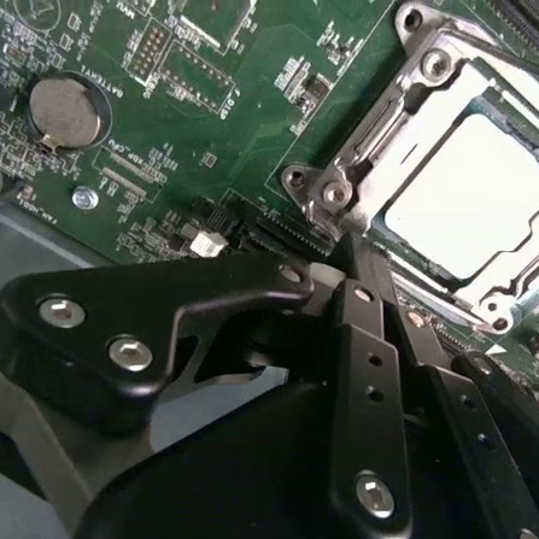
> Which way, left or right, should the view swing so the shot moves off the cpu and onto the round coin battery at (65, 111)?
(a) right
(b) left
(b)
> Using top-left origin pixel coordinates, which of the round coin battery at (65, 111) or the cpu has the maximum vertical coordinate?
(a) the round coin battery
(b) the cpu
(b)
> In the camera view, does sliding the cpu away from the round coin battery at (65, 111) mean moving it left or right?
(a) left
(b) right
(b)
